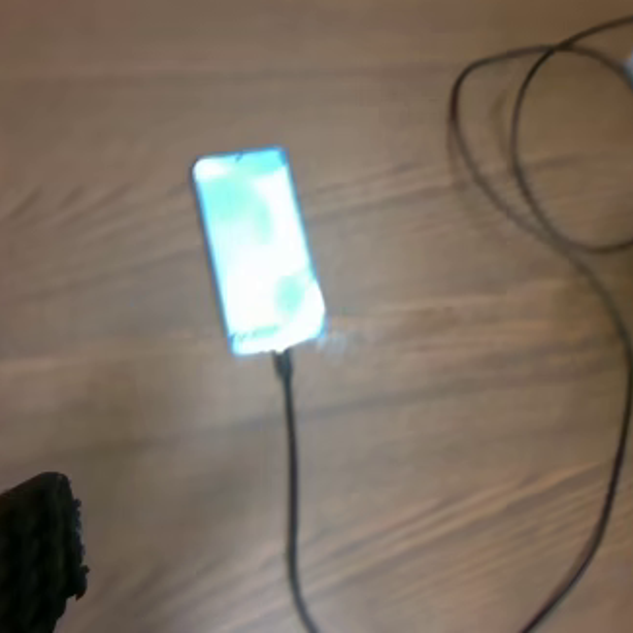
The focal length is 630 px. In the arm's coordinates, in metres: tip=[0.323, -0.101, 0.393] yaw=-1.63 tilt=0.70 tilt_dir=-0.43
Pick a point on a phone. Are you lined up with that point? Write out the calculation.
Phone: pixel (272, 303)
Where the gripper would land if it went straight down: (220, 425)
Gap right in the image ≈ 0.034 m
Gap up in the image ≈ 0.093 m
Image right, in the arm's axes = (cos(yaw), sin(yaw)) = (cos(-1.63), sin(-1.63)) = (-0.059, -0.998)
Image up, in the arm's axes = (-sin(yaw), cos(yaw)) = (0.998, -0.059)
Move = gap right * image right + gap up * image up = 0.034 * (-0.059, -0.998) + 0.093 * (0.998, -0.059) = (0.091, -0.039) m
New position = tip + move = (0.323, -0.101) + (0.091, -0.039) = (0.414, -0.140) m
Length of the move = sqrt(0.091^2 + (-0.039)^2) = 0.099 m
Lined up (within 0.02 m)? 0.099 >= 0.02, so no
